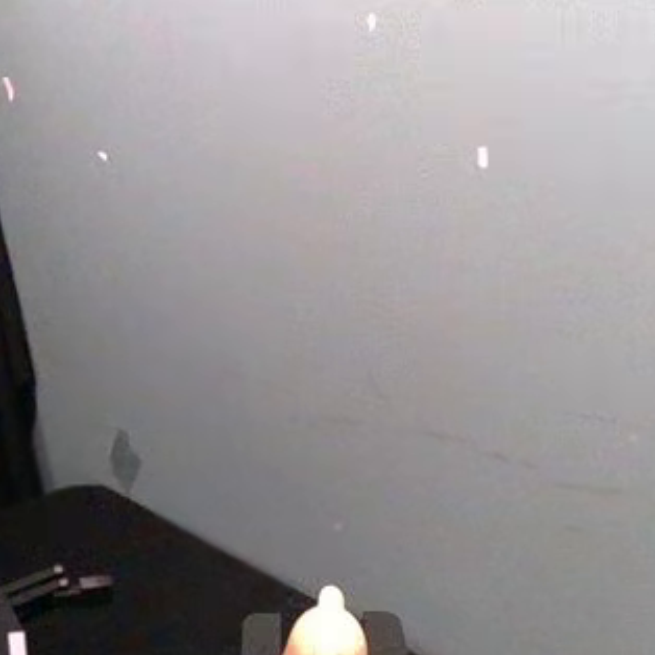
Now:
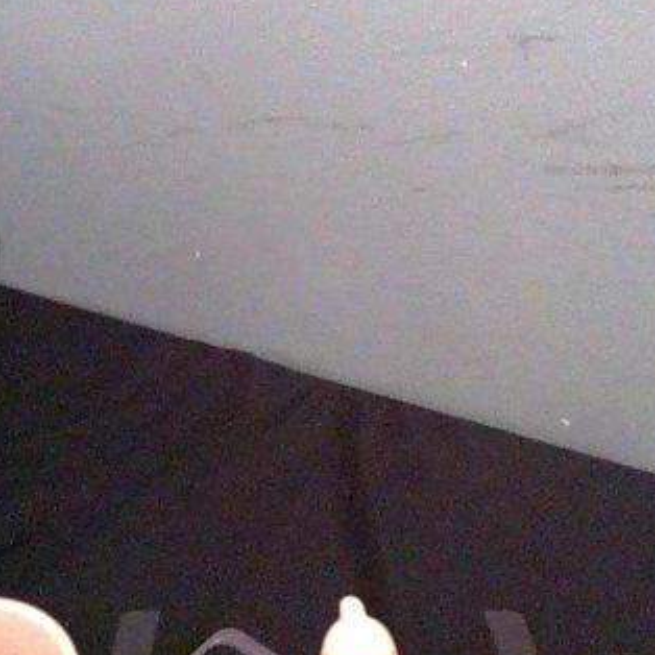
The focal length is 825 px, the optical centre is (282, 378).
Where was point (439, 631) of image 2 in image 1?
out of view
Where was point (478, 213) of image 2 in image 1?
[629, 564]
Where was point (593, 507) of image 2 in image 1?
out of view
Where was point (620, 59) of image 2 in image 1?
out of view
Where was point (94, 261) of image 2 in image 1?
[230, 503]
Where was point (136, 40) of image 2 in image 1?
[314, 337]
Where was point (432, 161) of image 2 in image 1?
[589, 508]
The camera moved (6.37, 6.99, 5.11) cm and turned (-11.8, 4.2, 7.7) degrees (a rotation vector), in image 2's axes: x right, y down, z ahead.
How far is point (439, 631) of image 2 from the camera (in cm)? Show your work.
Match in image 1: out of view, so can't triangulate
Depth by eye: about 36.5 cm
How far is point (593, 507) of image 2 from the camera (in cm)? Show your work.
Match in image 1: out of view, so can't triangulate
Depth by eye: about 41.1 cm
